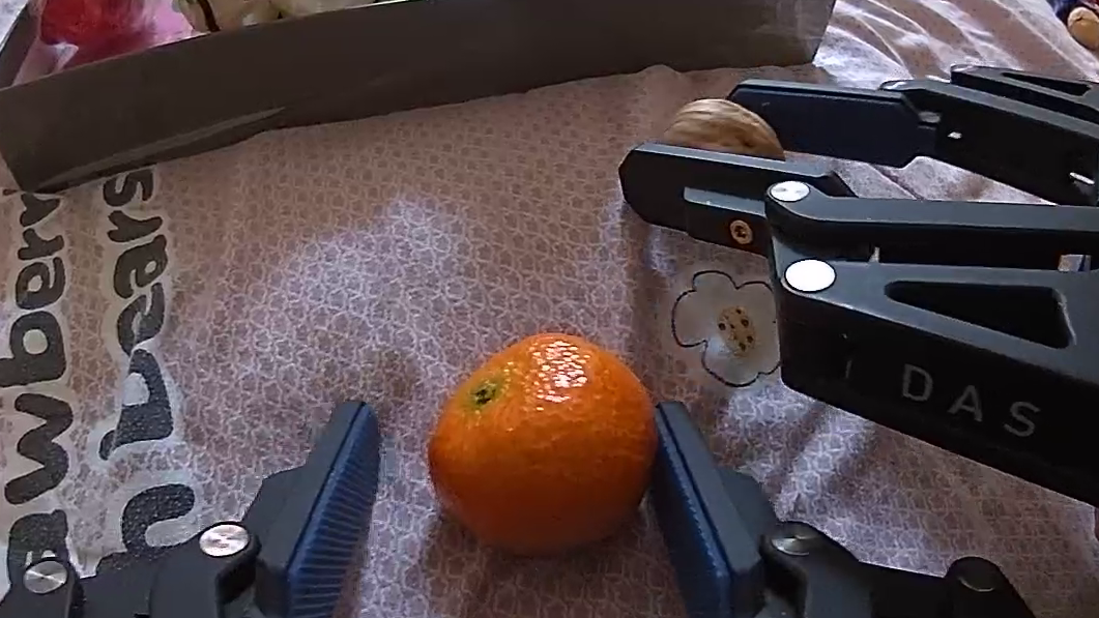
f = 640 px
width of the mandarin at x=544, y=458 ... 4 cm
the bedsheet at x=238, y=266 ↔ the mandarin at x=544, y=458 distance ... 9 cm
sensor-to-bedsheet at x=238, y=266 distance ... 14 cm
